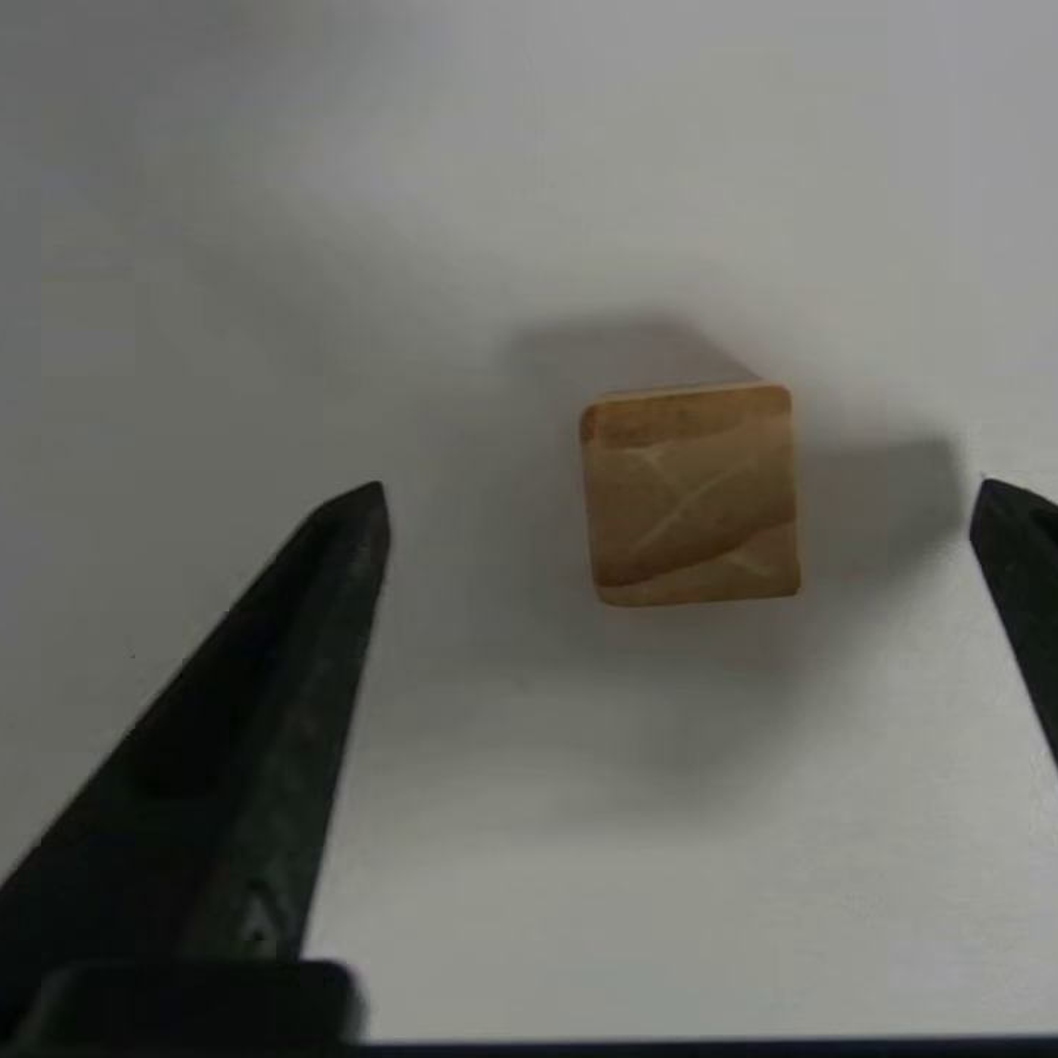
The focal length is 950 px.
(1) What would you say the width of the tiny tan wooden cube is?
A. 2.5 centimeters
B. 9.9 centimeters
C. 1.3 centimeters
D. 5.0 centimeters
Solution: A. 2.5 centimeters
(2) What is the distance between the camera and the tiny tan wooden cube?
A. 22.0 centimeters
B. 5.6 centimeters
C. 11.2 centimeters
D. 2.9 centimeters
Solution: C. 11.2 centimeters
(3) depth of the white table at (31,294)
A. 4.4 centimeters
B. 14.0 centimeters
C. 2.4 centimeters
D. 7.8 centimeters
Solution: B. 14.0 centimeters
